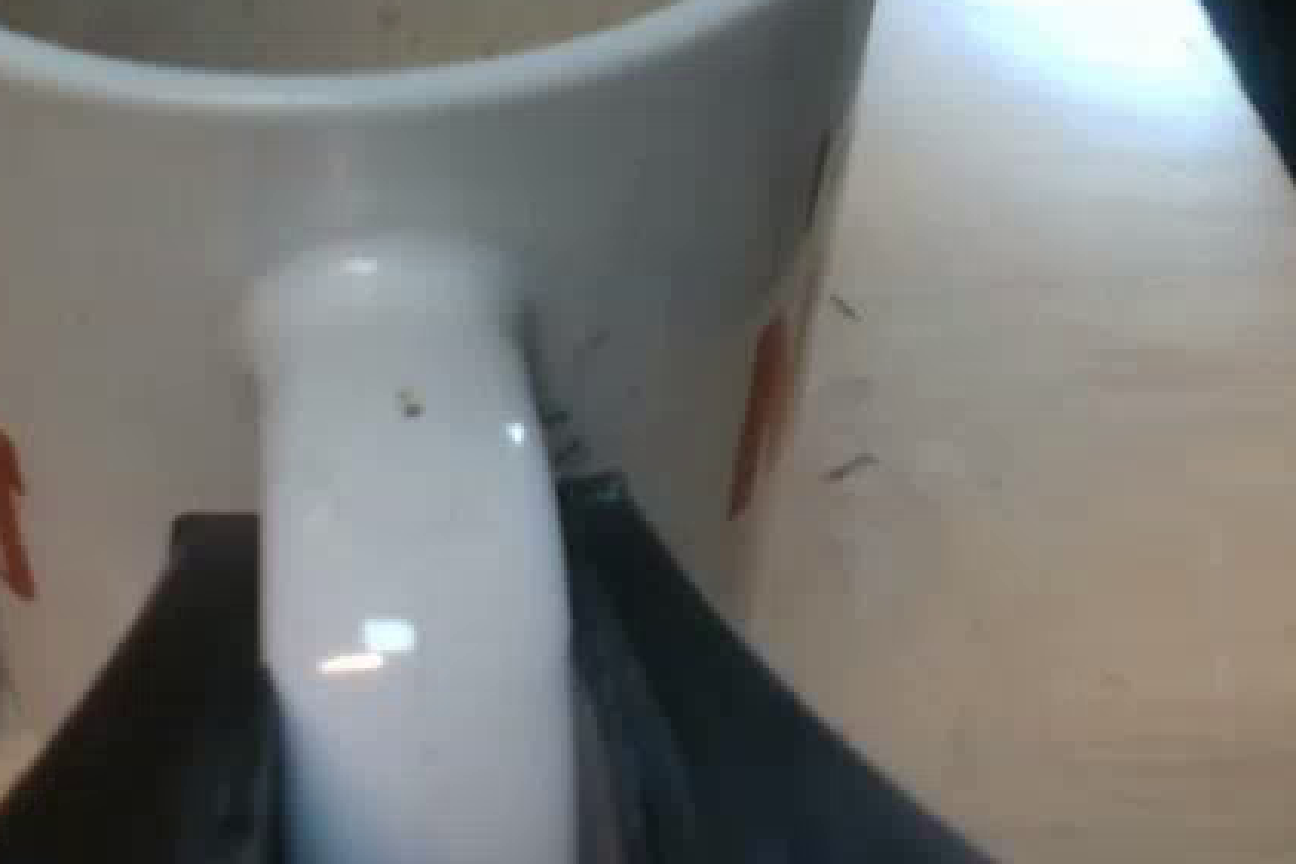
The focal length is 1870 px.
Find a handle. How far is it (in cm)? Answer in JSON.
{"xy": [399, 485], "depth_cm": 9.9}
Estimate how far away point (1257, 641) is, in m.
0.32
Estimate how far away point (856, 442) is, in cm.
34.2
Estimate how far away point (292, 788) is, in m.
0.09
